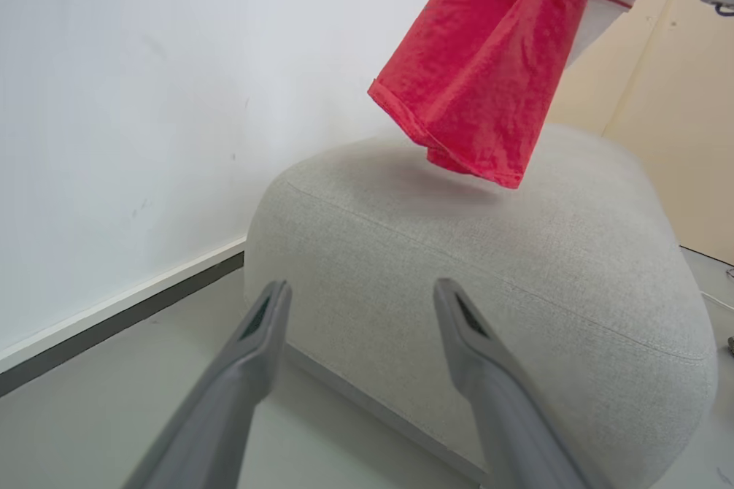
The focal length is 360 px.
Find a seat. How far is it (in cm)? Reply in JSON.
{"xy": [470, 275], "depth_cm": 36.2}
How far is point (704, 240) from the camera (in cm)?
127.0
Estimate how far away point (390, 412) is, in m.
0.470
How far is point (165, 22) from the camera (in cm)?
46.4
